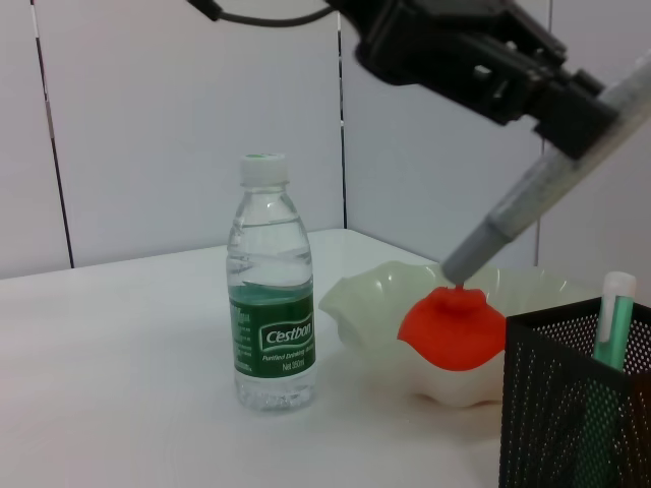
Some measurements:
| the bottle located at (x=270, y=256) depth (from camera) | 0.405 metres |
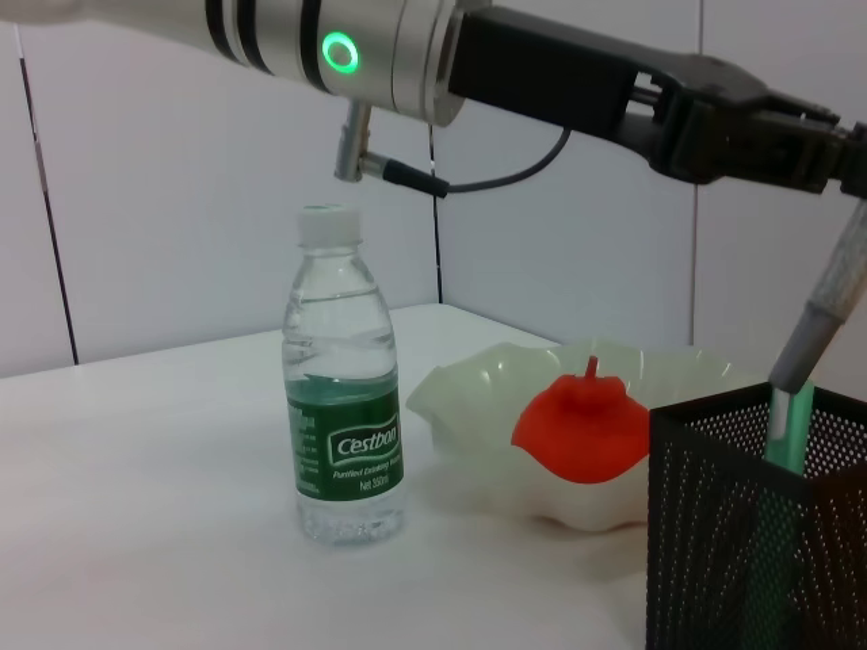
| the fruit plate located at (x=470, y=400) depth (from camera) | 0.551 metres |
